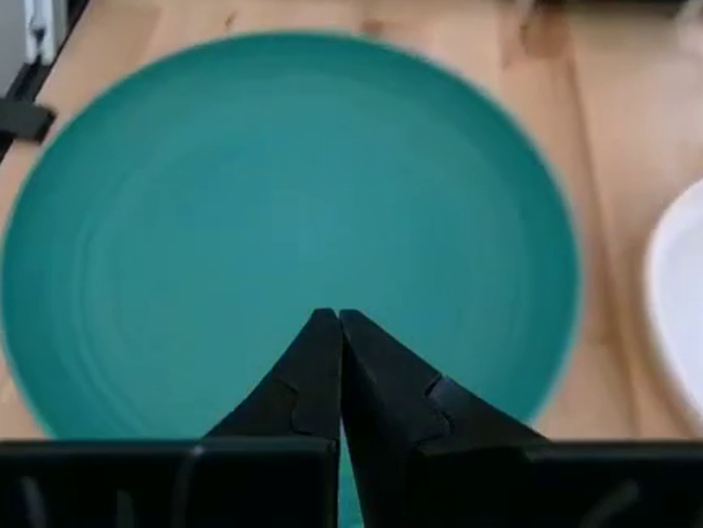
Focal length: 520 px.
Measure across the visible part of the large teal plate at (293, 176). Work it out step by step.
Real span ≈ 25.5 cm
Opposite edges: (3, 246), (568, 218)
Apparent span = sqrt((568 - 3)^2 + (246 - 218)^2) = 566 px
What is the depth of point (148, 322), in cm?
24.2
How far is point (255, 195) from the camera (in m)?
0.280
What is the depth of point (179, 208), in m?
0.274
